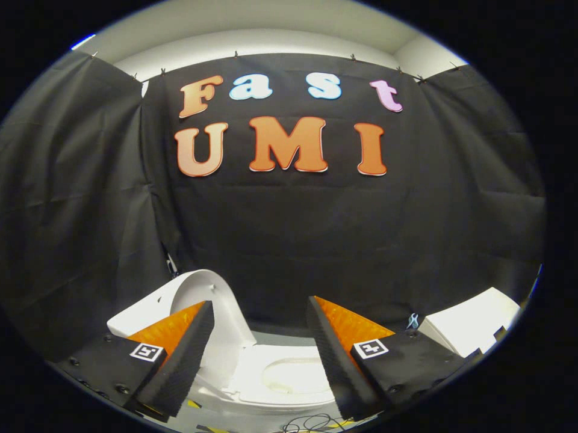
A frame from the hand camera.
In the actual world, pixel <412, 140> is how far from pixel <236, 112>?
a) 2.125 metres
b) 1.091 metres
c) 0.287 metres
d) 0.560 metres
b
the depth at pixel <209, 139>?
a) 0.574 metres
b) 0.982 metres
b
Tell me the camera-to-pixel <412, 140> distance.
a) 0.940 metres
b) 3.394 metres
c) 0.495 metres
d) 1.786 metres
a
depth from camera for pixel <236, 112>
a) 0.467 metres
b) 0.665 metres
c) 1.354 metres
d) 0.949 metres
d
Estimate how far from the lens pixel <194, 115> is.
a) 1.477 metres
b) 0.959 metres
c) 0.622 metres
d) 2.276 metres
b
